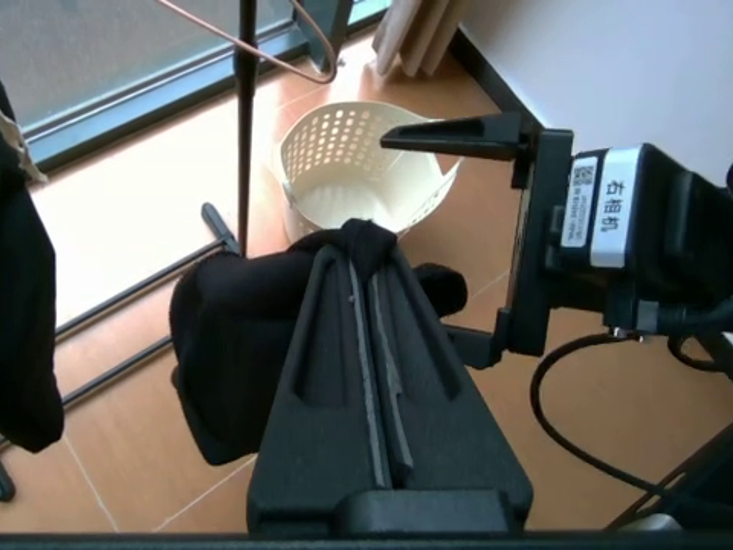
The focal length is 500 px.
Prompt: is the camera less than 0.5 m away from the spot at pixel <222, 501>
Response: No

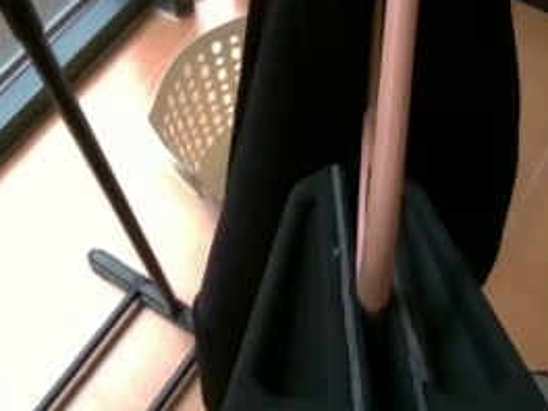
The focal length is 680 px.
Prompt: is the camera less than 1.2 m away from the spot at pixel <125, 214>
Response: Yes

